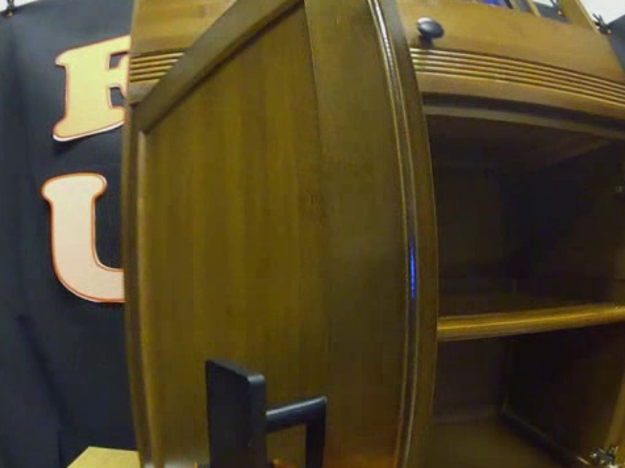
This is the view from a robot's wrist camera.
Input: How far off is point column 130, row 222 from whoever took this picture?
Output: about 13.3 inches
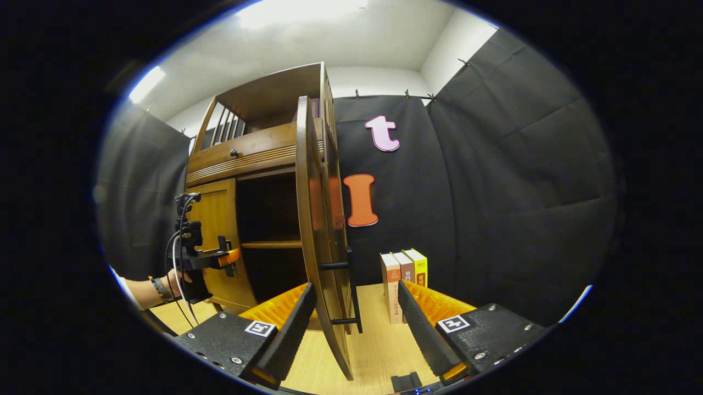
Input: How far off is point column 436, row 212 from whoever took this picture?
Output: about 37.9 inches
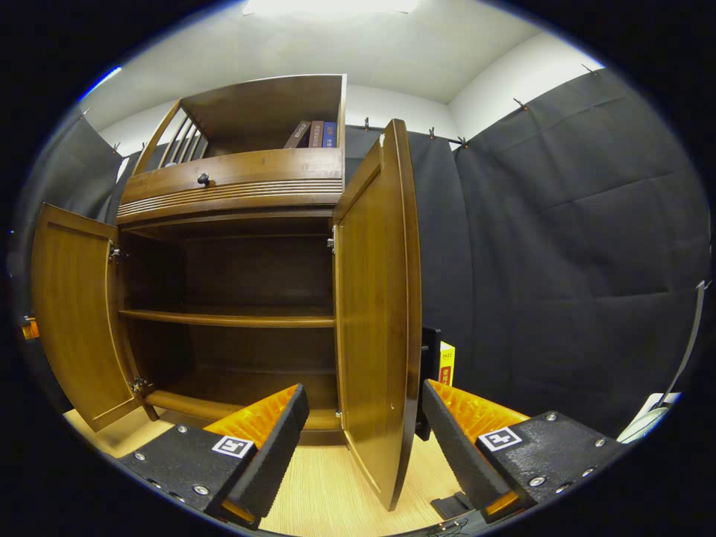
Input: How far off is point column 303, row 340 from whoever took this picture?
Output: about 31.2 inches
